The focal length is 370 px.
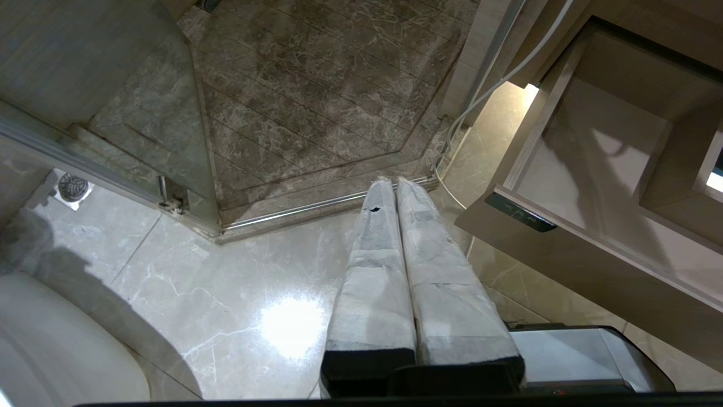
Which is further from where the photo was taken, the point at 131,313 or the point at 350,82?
the point at 350,82

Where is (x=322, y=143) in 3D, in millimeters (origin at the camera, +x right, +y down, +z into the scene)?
(-97, -171, 944)

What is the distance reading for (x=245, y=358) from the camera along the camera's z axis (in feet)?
2.709

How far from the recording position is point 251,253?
0.888 m

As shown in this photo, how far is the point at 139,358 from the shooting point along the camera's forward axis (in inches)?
32.35

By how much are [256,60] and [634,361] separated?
3.525ft

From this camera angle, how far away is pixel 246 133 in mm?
954

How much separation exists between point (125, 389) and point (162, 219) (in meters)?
0.372

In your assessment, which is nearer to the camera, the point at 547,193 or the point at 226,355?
the point at 547,193

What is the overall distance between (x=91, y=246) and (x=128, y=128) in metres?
0.313

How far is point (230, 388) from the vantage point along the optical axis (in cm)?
80.9

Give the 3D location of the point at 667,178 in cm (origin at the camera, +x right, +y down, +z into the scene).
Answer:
(52.6, -5.5, 62.9)

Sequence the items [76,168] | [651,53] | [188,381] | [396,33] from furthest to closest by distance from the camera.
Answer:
[396,33], [188,381], [651,53], [76,168]

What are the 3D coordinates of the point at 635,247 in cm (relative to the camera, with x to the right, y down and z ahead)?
(49.2, 6.7, 65.7)

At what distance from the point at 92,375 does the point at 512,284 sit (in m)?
0.902

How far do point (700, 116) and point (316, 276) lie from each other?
0.794 metres

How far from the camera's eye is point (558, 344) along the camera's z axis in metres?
0.643

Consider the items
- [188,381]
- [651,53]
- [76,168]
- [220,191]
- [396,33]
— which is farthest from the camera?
[396,33]

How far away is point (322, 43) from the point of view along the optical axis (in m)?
1.021

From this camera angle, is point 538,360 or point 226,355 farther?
point 226,355

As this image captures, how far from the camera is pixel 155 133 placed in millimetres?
954

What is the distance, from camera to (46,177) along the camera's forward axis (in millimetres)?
941

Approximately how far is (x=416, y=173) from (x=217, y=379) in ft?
2.156
